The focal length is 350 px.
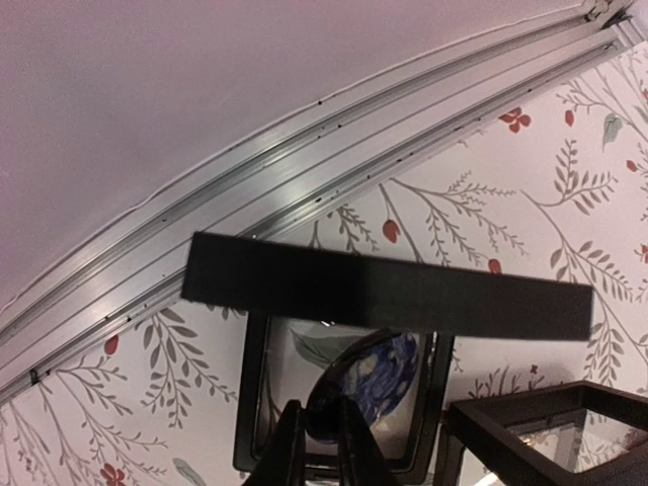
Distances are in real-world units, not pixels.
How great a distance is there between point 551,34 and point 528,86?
0.396 ft

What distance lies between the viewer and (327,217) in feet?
0.40

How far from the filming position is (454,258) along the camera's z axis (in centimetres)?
12.2

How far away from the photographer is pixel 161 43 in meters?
0.09

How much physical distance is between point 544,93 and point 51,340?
26.5 cm

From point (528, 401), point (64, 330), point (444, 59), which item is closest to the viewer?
point (528, 401)

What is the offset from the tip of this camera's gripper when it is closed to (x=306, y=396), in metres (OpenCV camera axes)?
(-0.006, 0.004, 0.019)

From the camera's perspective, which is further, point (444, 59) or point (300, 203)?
point (444, 59)

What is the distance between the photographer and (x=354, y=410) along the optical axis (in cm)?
8.4

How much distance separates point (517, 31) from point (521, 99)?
109 mm

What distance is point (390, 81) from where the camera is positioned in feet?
0.58

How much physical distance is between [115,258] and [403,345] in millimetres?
142

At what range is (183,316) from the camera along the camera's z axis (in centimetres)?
11.6

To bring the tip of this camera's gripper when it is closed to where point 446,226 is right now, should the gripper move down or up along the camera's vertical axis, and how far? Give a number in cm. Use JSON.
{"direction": "up", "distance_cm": 5.6}

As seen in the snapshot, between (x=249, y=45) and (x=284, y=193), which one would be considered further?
(x=284, y=193)

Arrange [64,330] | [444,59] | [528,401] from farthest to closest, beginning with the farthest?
1. [444,59]
2. [64,330]
3. [528,401]

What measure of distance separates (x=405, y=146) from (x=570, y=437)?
15.0cm

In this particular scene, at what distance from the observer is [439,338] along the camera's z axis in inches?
4.44

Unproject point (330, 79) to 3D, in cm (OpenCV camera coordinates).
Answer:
(0.5, -8.0, 16.2)

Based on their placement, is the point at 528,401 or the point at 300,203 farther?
the point at 300,203

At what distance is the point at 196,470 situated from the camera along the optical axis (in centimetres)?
10.8

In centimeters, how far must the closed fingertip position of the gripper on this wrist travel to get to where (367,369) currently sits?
2.0

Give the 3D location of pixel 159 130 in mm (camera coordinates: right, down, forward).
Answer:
(-66, -44, 125)

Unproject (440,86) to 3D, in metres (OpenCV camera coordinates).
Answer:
(0.069, -0.087, 0.178)

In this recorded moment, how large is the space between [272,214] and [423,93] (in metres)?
0.11

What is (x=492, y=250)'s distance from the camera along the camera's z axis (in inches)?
4.85

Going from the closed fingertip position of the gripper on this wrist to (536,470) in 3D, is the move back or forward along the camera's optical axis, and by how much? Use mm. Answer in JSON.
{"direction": "back", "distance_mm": 38}
